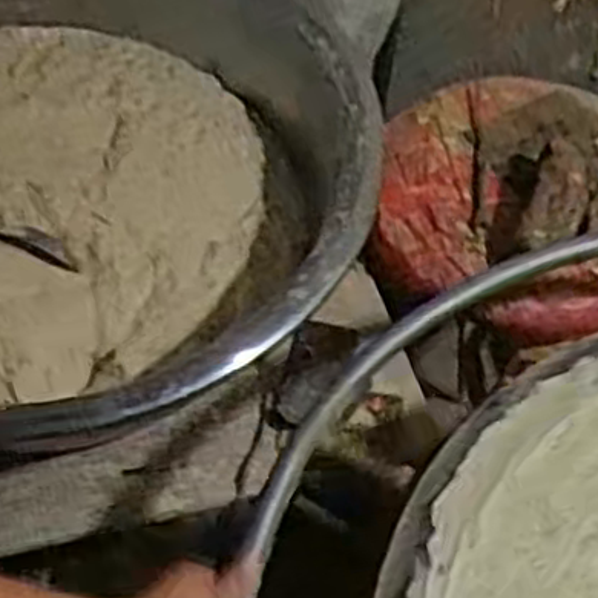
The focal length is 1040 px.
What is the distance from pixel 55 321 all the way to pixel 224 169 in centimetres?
24.9

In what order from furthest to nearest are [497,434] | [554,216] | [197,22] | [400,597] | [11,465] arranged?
1. [197,22]
2. [554,216]
3. [11,465]
4. [497,434]
5. [400,597]

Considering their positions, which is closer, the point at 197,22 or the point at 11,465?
the point at 11,465

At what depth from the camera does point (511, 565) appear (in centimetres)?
64.3

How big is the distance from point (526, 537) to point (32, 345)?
41.3 cm

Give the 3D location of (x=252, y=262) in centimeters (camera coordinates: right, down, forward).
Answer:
(-4.1, -3.1, 91.5)

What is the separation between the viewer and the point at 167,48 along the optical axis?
3.671 feet

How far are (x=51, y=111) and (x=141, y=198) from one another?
5.28 inches

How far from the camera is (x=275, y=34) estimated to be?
1.10 metres

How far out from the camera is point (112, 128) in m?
1.04

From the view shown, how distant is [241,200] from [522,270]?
30.1 centimetres

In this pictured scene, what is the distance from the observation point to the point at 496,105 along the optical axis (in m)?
1.11

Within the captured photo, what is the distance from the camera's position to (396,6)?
114.0 cm

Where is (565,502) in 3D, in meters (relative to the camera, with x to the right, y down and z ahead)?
(0.172, 0.132, 0.675)

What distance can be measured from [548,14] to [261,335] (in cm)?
69.5

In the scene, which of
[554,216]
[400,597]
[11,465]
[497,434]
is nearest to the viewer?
[400,597]

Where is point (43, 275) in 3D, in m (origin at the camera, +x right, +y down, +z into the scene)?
(-0.223, -0.021, 0.905)

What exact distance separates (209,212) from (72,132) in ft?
0.56

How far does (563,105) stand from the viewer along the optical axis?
1.11 m

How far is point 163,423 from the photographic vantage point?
3.004 ft

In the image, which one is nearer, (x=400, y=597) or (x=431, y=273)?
(x=400, y=597)

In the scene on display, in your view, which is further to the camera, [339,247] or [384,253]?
[384,253]

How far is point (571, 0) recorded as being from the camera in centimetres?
129.4
